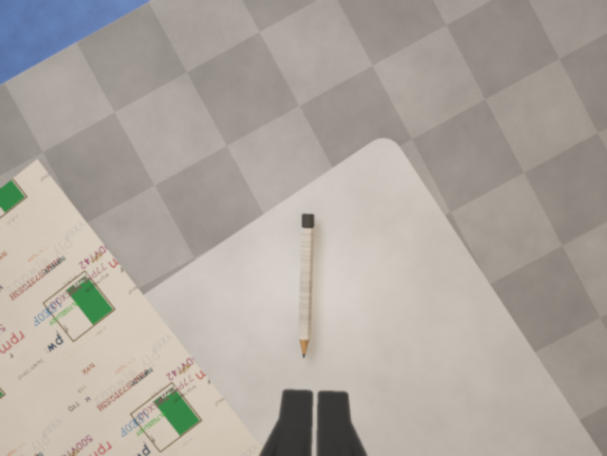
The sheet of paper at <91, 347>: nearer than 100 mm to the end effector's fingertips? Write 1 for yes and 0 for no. 0
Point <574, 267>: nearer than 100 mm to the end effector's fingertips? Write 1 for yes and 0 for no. 0
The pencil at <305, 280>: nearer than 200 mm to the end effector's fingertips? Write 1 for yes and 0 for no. 1
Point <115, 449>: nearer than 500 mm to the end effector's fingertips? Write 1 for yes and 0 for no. 1
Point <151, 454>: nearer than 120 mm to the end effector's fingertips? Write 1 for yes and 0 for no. 0
